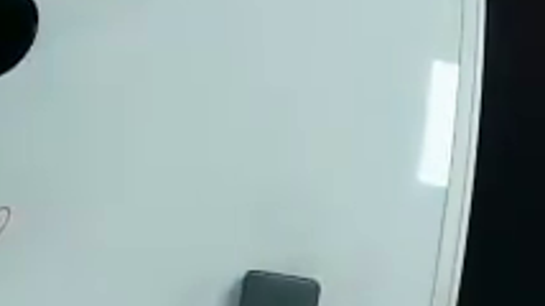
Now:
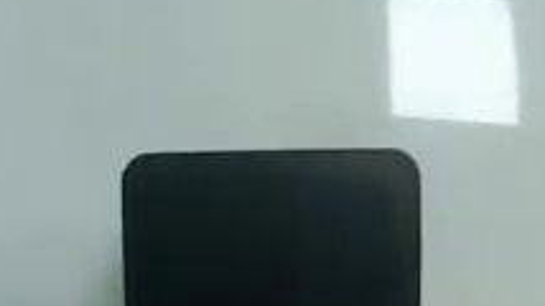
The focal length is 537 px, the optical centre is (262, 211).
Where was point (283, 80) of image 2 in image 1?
[296, 252]
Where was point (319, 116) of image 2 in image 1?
[308, 269]
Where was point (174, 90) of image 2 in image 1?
[251, 249]
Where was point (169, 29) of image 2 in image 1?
[252, 221]
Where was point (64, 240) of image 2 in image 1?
[196, 302]
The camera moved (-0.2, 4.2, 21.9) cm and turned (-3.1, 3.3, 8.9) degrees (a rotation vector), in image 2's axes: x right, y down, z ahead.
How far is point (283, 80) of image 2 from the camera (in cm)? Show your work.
In image 1: (296, 252)
Lens distortion: small
Corrected for the turn = (296, 252) rotated by (3.1, -3.3, -8.9) degrees = (269, 220)
Parallax in y = 220 - 80 = 140 px
Pixels from centre = 220 - 211 = 9 px
Depth = (focal length * move down - pixels from centre * move ahead) / parallax = (537 * 4.2 - 9 * 21.9) / 140 = (2255.4 - 197.1) / 140 = 2058.3 / 140 = 14.7 cm
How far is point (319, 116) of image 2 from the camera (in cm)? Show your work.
In image 1: (308, 269)
Lens distortion: small
Corrected for the turn = (308, 269) rotated by (3.1, -3.3, -8.9) degrees = (283, 234)
Parallax in y = 234 - 116 = 118 px
Pixels from centre = 234 - 211 = 23 px
Depth = (focal length * move down - pixels from centre * move ahead) / parallax = (537 * 4.2 - 23 * 21.9) / 118 = (2255.4 - 503.7) / 118 = 1751.7 / 118 = 14.8 cm
